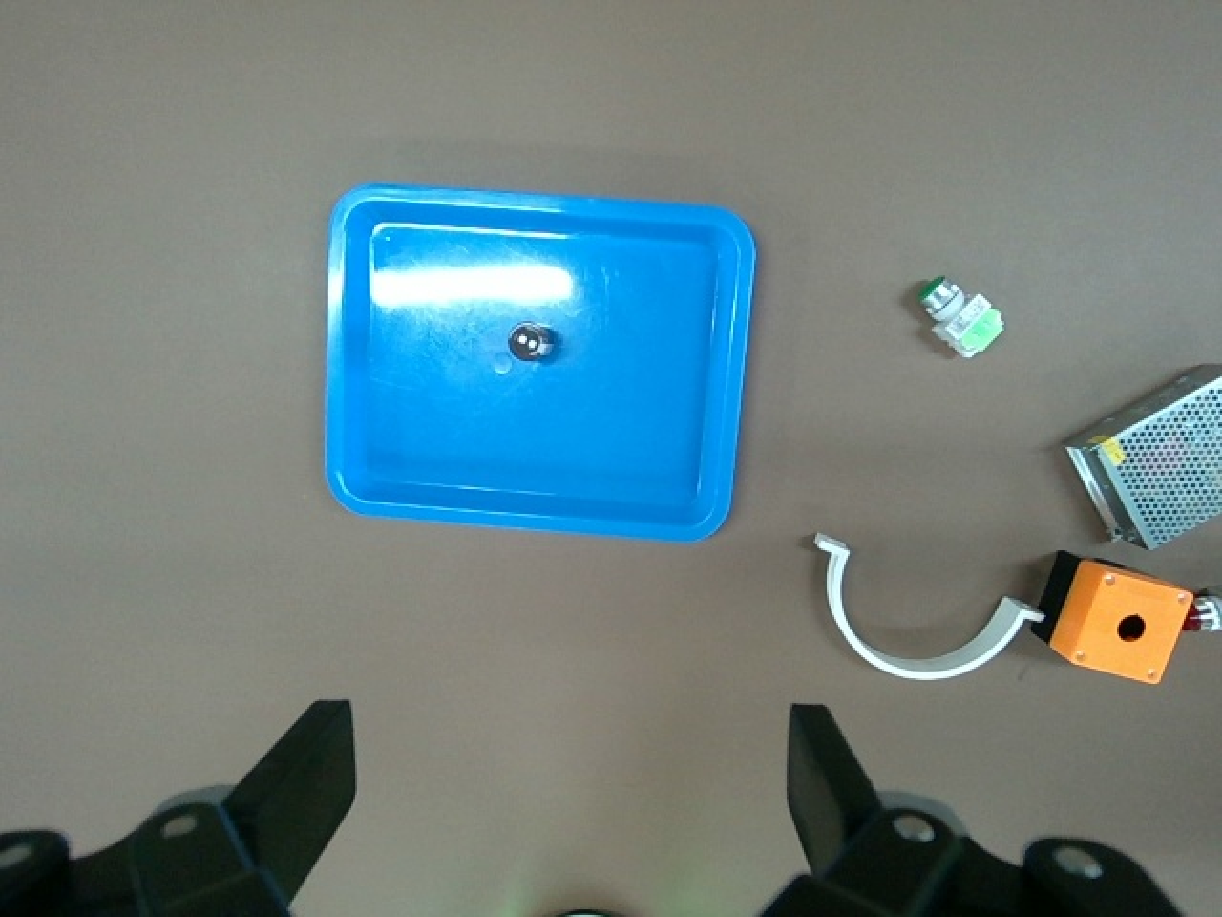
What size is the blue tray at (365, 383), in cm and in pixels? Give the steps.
Physical size ≈ 33.5 cm
Edges: (326, 348), (745, 378)
Size in the image = √((745 - 326)² + (378 - 348)²) = 420 px
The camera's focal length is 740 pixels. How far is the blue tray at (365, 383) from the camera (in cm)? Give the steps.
Depth = focal length · physical size / size in the image = 740 · 33.5 / 420 = 59.0 cm
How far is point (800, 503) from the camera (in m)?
0.629
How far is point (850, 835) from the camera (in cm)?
11.2
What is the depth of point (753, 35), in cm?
57.0
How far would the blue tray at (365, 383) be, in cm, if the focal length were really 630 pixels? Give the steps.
Depth = focal length · physical size / size in the image = 630 · 33.5 / 420 = 50.2 cm
